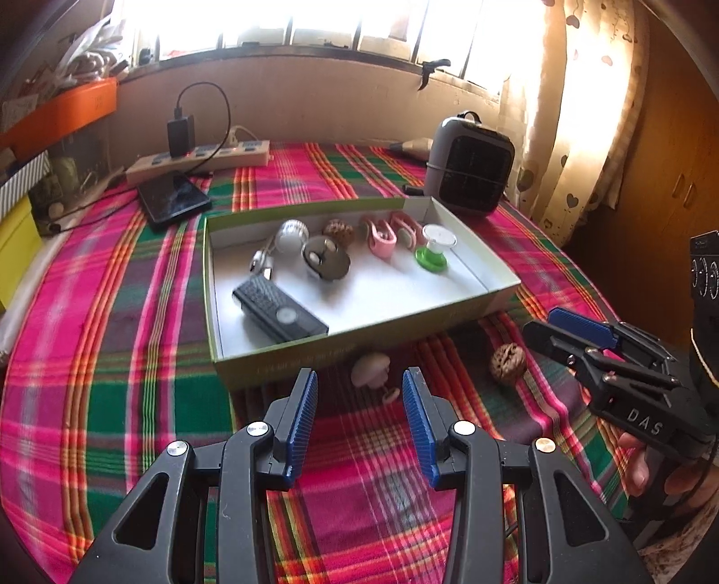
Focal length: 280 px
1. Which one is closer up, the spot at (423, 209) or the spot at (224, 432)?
Going with the spot at (224, 432).
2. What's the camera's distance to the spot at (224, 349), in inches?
6.4 inches or so.
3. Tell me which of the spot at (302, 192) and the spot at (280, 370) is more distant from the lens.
That's the spot at (302, 192).
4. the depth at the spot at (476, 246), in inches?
10.0 inches or so.
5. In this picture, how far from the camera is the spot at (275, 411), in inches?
The spot at (275, 411) sits about 3.5 inches away.
